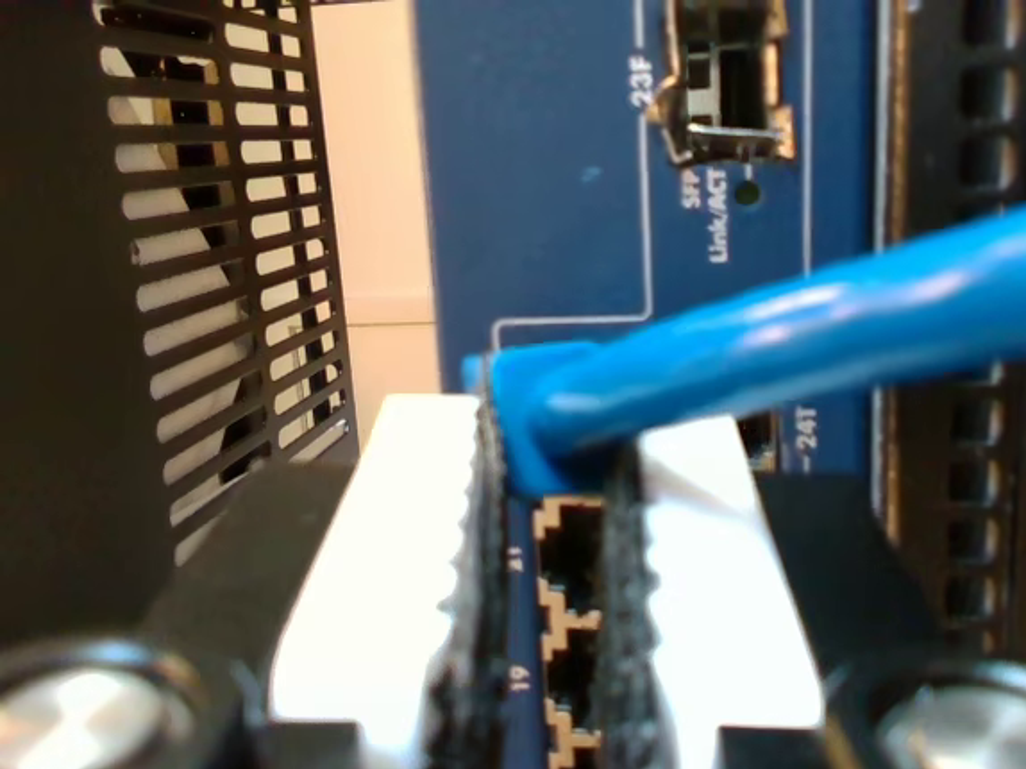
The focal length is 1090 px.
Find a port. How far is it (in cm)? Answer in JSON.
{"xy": [721, 108], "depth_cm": 11.0}
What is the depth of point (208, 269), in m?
0.406
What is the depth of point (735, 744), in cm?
6.3
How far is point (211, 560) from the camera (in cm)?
8.2
